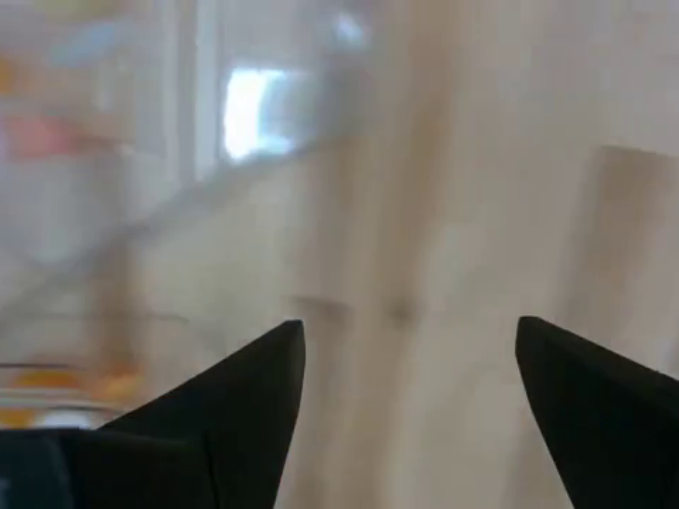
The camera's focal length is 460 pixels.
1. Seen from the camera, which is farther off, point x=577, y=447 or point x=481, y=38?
Point x=481, y=38
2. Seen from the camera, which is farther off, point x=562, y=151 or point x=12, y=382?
Point x=12, y=382
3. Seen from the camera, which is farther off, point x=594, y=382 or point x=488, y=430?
Point x=488, y=430
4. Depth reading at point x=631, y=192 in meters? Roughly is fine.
0.27 m
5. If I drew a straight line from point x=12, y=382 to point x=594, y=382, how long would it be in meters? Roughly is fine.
0.36 m
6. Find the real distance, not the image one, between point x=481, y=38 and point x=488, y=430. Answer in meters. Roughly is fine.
0.26 m
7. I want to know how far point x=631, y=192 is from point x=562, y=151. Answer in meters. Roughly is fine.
0.05 m
